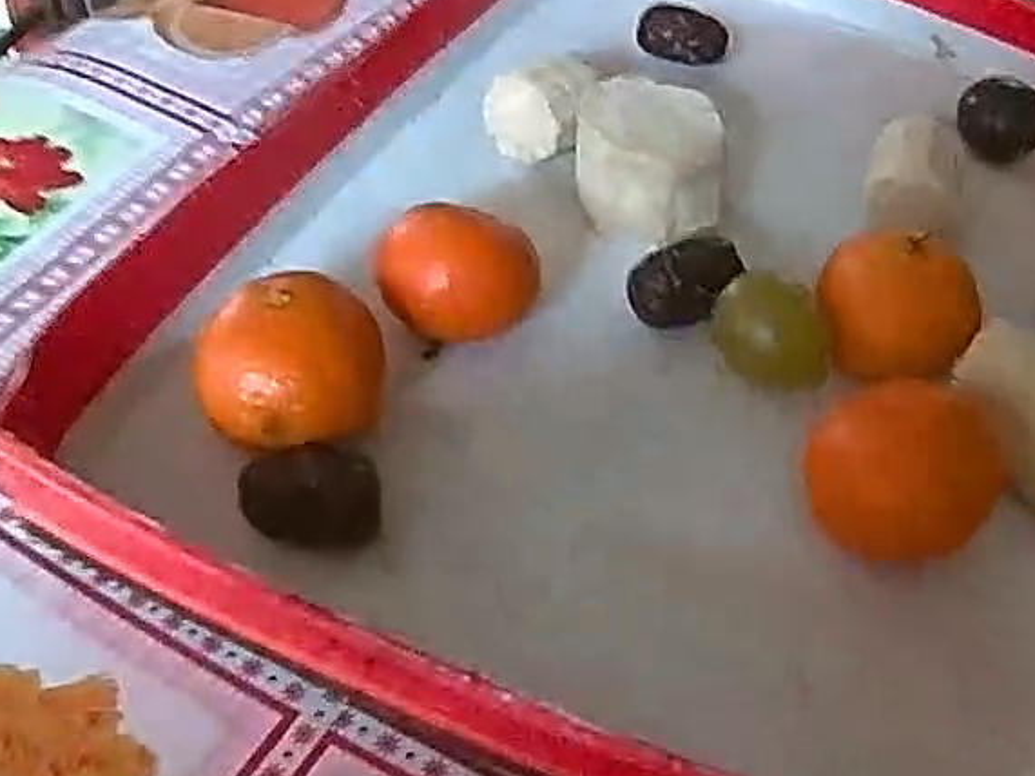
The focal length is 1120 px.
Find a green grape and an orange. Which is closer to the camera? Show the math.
Green grape: pixel (765, 321), depth ≈ 22.2 cm
Orange: pixel (292, 361), depth ≈ 19.4 cm
Comparison: 19.4 < 22.2
Answer: orange
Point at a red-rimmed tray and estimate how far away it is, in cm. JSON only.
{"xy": [383, 133], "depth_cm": 27.7}
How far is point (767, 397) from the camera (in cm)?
23.3
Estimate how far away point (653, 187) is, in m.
0.245
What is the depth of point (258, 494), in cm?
19.4
